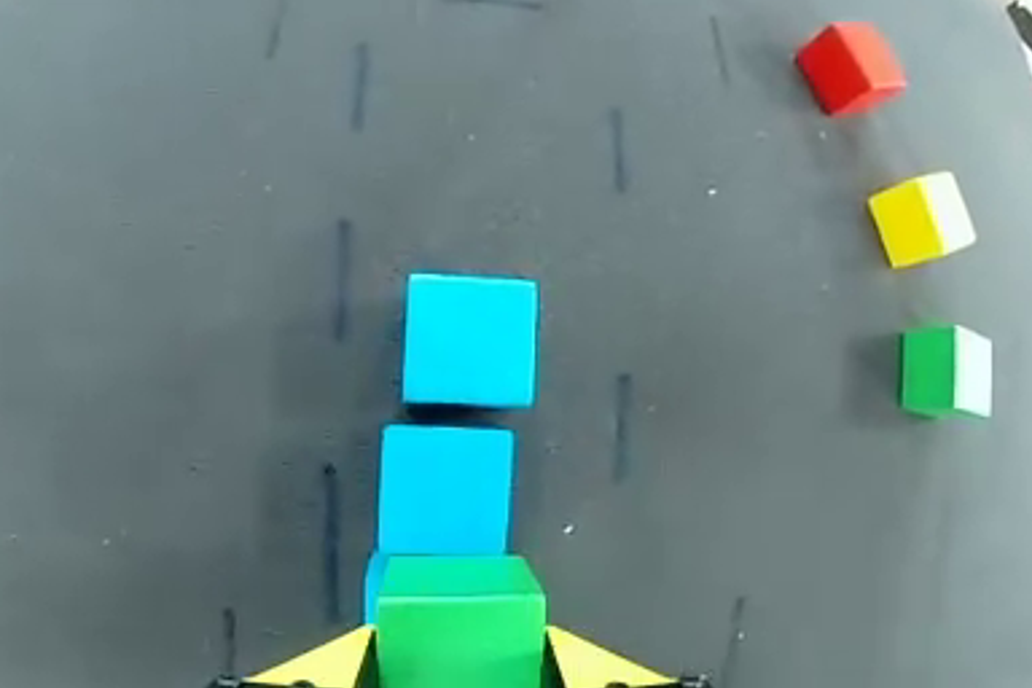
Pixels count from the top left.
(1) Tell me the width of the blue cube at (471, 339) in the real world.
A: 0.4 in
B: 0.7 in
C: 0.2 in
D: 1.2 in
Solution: D
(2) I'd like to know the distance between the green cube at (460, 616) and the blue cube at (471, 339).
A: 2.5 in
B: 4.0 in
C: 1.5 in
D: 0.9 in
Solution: A
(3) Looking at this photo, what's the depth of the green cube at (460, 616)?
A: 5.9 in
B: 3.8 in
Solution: B
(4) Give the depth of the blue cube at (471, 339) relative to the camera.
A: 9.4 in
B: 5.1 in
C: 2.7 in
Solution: B
